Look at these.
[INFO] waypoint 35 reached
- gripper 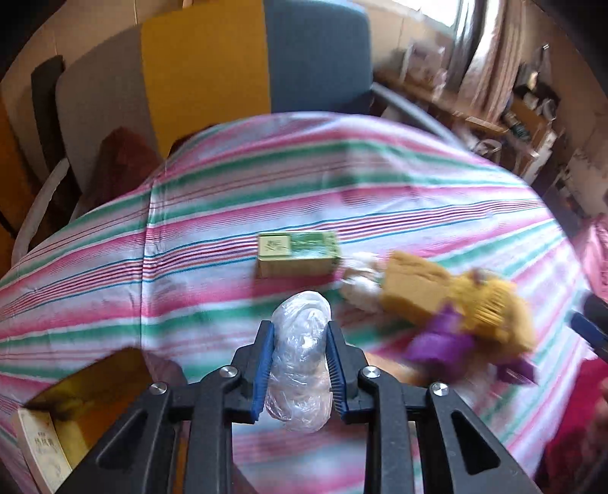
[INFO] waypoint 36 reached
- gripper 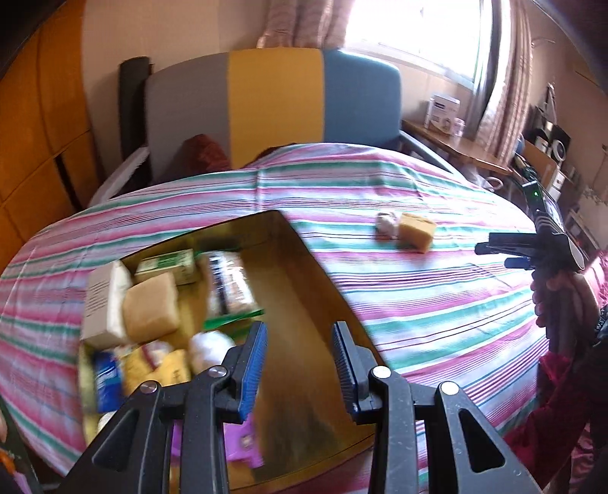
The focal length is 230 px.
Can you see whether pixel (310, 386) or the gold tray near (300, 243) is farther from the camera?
The gold tray near (300, 243)
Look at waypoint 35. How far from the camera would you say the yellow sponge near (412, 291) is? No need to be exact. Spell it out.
Eighteen centimetres
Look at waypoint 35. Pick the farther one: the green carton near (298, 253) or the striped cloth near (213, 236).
The striped cloth
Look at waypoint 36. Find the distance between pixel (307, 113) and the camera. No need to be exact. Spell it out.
Seventy-eight centimetres
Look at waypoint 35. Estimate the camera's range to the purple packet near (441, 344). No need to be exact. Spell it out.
Fourteen centimetres
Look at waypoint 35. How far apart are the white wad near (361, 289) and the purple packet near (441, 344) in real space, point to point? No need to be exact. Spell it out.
Eight centimetres
